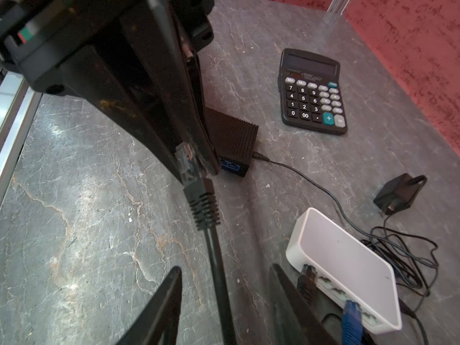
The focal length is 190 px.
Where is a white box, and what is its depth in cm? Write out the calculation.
Location: (355, 276)
Edge pixels: (329, 297), (369, 249)
Size in the image = √((369 − 329)² + (297 − 249)²) = 62 px
True size ≈ 6.6 cm
Distance = focal length × true size / size in the image = 190 × 6.6 / 62 = 20.2 cm
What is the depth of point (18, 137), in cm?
22.2
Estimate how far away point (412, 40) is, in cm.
46.7
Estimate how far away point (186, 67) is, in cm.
9.1
